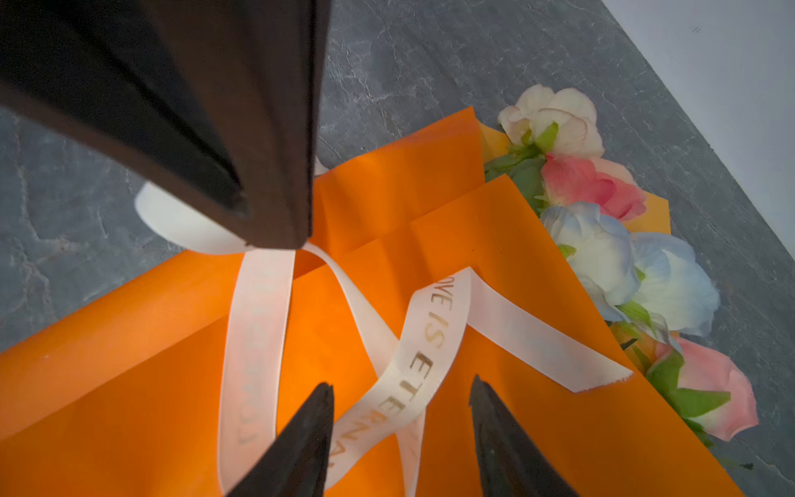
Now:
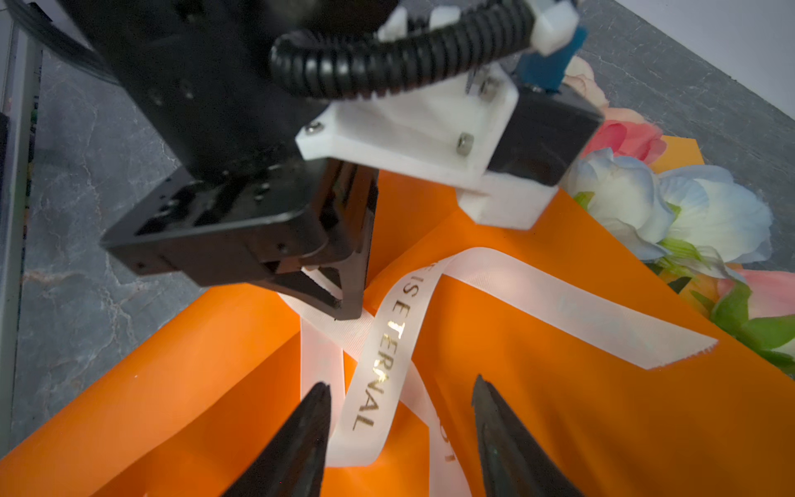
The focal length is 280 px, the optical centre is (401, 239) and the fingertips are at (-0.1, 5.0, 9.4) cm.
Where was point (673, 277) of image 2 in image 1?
[623, 333]
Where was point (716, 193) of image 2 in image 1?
[678, 269]
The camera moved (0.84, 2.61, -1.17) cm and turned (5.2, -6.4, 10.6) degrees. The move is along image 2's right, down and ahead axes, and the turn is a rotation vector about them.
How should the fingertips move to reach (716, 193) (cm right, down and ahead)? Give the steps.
In image 1: (678, 269)
Lens distortion: small, but non-square pixels can throw off triangulation
Estimated depth ~ 18.1 cm
Right of the camera ~ 20.5 cm
Down from the camera ~ -2.8 cm
Offset = (right, down, depth) - fingertips = (20.5, -2.8, 18.1) - (-0.1, 5.0, 9.4) = (20.6, -7.8, 8.7) cm
Is that point where the fingertips would close? no
